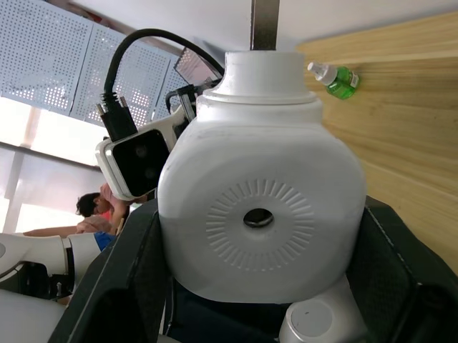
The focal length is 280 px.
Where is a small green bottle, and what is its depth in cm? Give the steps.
Position in the image: (340, 81)
Opposite edges: (308, 64), (355, 90)
Apparent size = sqrt((355 - 308)^2 + (90 - 64)^2) = 54 px
True size: about 8.2 cm
Distance from the camera = focal length * true size / apparent size = 280 * 8.2 / 54 = 42.5 cm
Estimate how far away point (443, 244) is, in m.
0.26
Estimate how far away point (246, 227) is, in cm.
7.8
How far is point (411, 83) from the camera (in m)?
0.34
